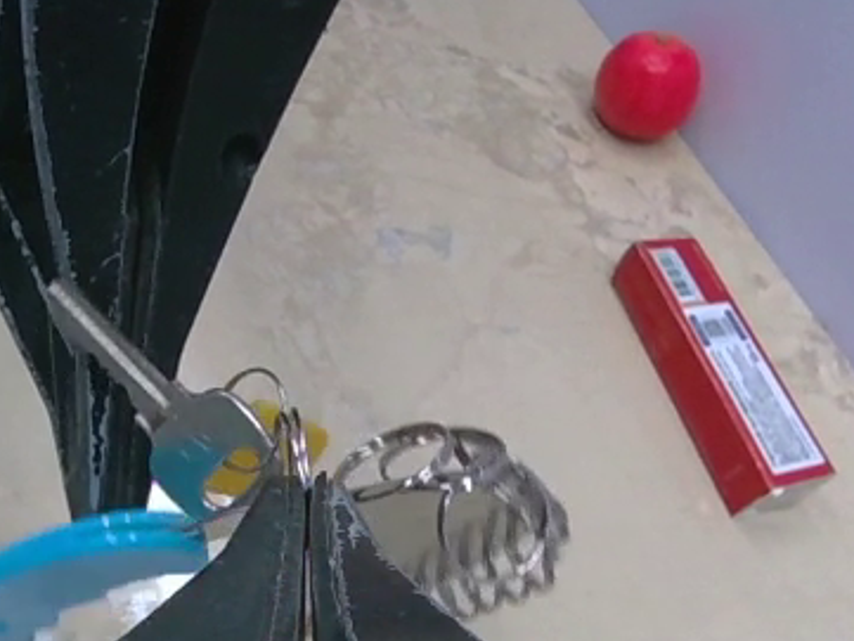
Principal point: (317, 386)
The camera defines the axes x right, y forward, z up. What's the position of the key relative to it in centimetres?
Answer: (-2.0, 15.9, -0.7)
